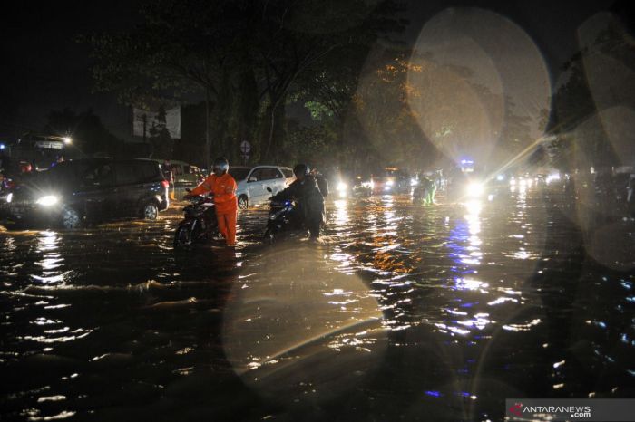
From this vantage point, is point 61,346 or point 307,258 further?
point 307,258

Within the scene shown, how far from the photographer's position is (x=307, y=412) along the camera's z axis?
3289 millimetres

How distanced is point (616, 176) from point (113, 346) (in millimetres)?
25616

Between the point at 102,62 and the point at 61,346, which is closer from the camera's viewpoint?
the point at 61,346

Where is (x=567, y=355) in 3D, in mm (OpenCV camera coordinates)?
(1944, 1125, 4297)

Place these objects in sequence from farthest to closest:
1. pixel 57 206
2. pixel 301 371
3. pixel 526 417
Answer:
pixel 57 206, pixel 301 371, pixel 526 417

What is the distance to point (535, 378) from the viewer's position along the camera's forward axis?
3812 millimetres

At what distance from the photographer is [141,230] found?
1388 centimetres

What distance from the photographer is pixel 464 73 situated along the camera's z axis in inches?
2020

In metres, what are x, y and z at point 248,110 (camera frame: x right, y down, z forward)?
(-3.54, -5.15, 28.14)

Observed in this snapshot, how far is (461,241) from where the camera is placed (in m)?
11.7

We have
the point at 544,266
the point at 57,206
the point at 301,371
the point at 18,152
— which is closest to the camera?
the point at 301,371

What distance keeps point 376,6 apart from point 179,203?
45.0 feet

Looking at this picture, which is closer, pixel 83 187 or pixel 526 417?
pixel 526 417

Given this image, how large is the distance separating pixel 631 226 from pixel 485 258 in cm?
803

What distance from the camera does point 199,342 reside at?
181 inches

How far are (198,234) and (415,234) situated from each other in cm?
525

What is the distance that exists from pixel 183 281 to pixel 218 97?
22.6m

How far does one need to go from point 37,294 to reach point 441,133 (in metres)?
49.3

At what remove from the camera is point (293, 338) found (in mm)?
4723

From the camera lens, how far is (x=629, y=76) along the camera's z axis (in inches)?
1074

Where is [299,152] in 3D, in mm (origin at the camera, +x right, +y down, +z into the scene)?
(-1917, -6342, 59875)

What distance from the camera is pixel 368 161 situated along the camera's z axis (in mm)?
55906
